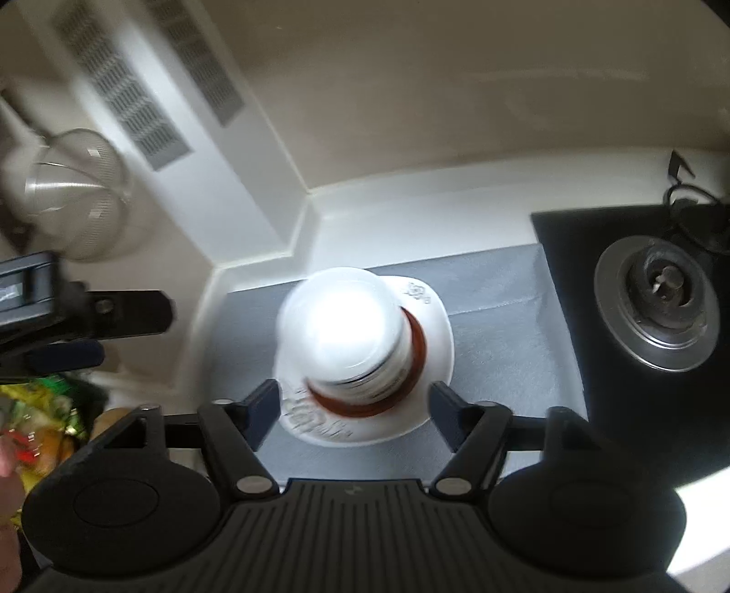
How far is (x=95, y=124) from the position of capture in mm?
299

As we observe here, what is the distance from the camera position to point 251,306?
1.676 ft

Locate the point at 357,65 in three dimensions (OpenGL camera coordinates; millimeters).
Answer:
(4, 319, -371)

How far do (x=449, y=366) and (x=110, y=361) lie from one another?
1.472ft

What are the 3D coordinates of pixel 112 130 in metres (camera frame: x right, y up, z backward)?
(-0.313, 0.227, -0.314)

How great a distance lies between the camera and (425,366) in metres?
0.343

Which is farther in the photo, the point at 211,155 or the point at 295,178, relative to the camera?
the point at 295,178

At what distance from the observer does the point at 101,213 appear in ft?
0.961

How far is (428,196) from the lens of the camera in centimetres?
52.9

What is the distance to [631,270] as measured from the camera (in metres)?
0.307

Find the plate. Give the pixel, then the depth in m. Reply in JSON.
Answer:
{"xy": [438, 338], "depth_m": 0.351}

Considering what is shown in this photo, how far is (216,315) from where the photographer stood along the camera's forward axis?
1.683 feet

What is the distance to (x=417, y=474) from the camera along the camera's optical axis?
0.984 feet

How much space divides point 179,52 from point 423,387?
47.0 cm

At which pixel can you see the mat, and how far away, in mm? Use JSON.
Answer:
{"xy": [492, 292], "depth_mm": 386}

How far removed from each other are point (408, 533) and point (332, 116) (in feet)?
1.663

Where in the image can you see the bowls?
(342, 329)

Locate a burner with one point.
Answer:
(657, 310)

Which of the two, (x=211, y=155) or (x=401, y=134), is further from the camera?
(x=401, y=134)

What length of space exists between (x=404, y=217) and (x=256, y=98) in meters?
0.297

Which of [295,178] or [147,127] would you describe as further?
[295,178]
